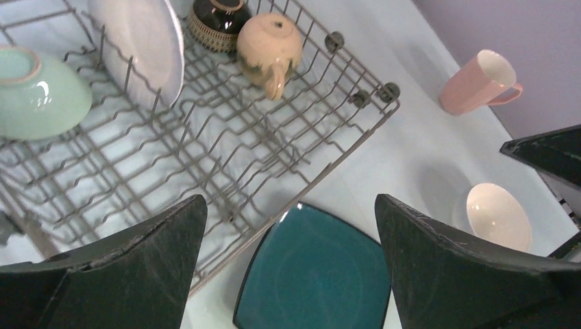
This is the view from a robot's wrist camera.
(1) For lining up with the rack located at (238, 168), which lateral direction is correct for the gripper?
Solution: left
(2) What horizontal direction, left or right, takes the rack located at (238, 168) to the green bowl located at (45, 94) in this picture?
Solution: left
(3) The rack located at (238, 168) is the goal: which vertical direction on screen gets the green bowl located at (45, 94) there?
Solution: down
(4) fingertips past the green bowl located at (45, 94) after moving the gripper 10 inches forward? (yes/no)
Solution: yes
